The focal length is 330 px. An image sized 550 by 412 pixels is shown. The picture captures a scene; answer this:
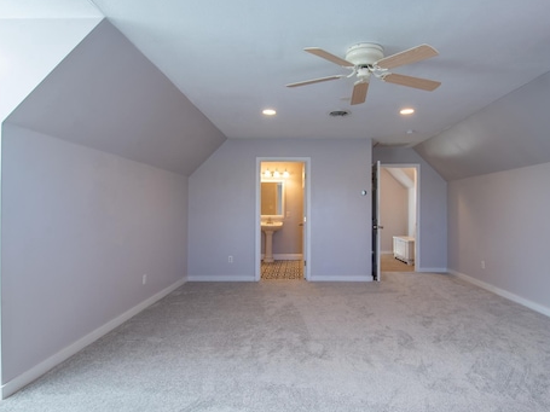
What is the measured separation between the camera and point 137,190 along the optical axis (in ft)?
13.2

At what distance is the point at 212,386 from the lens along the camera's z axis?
234 centimetres

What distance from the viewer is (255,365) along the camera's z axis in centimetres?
261

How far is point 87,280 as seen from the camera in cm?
313

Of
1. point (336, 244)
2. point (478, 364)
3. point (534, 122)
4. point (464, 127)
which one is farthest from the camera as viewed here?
point (336, 244)

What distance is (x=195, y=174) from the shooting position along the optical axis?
18.5ft

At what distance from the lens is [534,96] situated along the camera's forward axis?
289cm

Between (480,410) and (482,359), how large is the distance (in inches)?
30.1

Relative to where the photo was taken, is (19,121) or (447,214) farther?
(447,214)

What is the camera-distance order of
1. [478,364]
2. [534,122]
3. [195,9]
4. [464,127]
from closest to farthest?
[195,9] → [478,364] → [534,122] → [464,127]

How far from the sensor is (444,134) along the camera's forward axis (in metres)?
4.73

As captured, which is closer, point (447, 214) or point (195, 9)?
point (195, 9)

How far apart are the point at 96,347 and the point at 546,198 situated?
192 inches

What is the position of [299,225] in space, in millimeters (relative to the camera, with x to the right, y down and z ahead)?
(612, 456, 7802)

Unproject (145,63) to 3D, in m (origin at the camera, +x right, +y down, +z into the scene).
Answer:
(-1.01, -1.14, 2.80)

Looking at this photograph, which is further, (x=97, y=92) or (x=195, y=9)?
(x=97, y=92)

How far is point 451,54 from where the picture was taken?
7.89 feet

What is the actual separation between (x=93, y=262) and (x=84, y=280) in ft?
0.63

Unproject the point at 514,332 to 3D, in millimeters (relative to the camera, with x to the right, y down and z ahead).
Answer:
(2355, 1248, 2979)

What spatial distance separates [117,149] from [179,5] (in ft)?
6.14

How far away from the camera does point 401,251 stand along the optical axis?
25.0 ft

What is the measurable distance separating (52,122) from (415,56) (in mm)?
2544

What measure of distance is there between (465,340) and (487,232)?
7.93 feet
